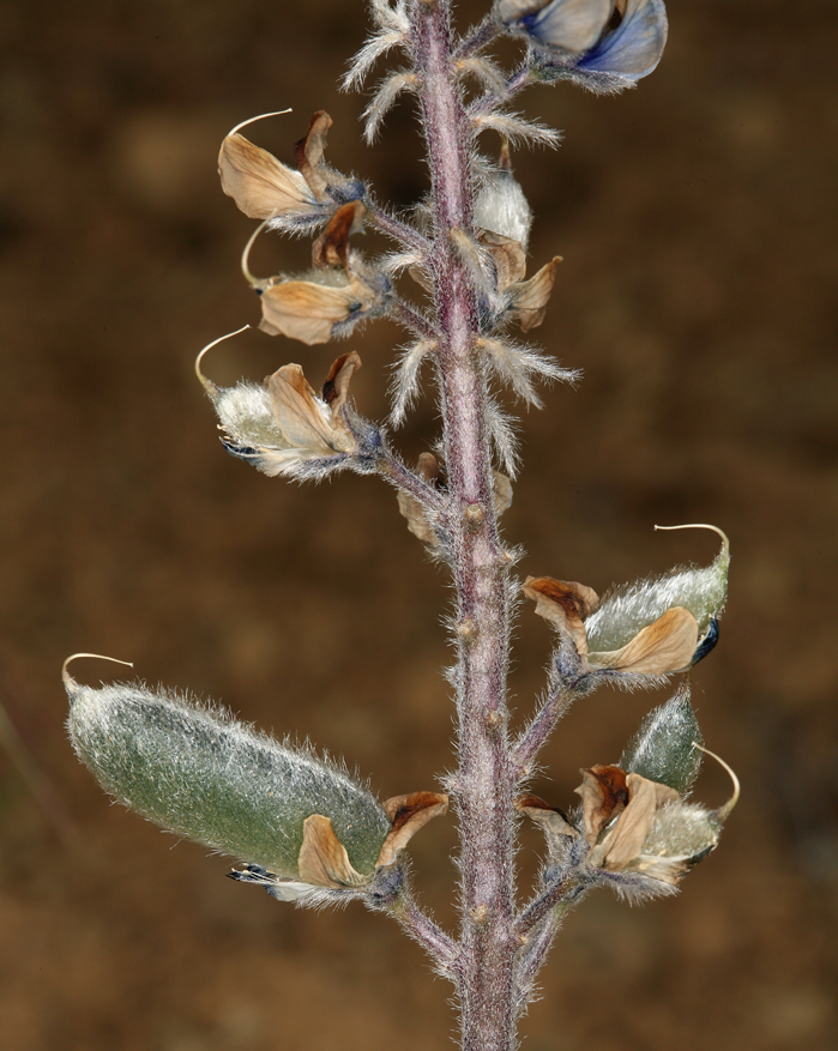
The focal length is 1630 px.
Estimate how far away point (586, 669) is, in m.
0.13
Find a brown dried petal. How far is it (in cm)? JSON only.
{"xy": [311, 308], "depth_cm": 12.4}
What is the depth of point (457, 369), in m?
0.13
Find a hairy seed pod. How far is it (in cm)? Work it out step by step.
Location: (219, 779)
Edges: (71, 714), (380, 849)
Span in pixels = sqrt((380 - 71)**2 + (849 - 714)**2) = 337 px
Real span ~ 2.7 cm
Distance = focal length * real span / span in pixels = 1630 * 2.7 / 337 = 13.1 cm
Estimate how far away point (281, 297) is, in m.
0.12
